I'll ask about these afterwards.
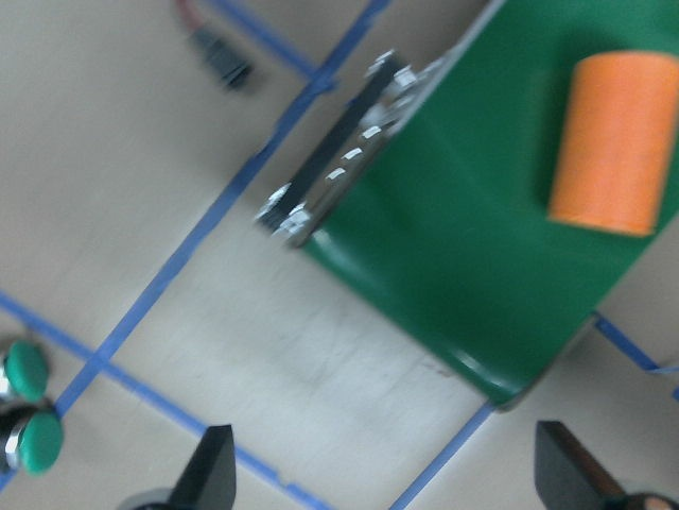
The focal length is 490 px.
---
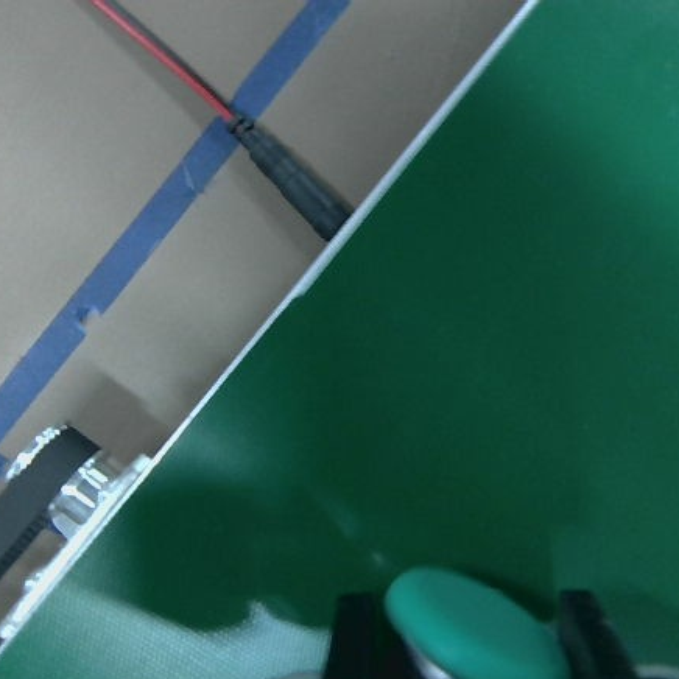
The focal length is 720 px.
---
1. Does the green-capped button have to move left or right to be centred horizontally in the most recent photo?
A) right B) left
B
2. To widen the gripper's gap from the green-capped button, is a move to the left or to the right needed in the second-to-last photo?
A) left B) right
B
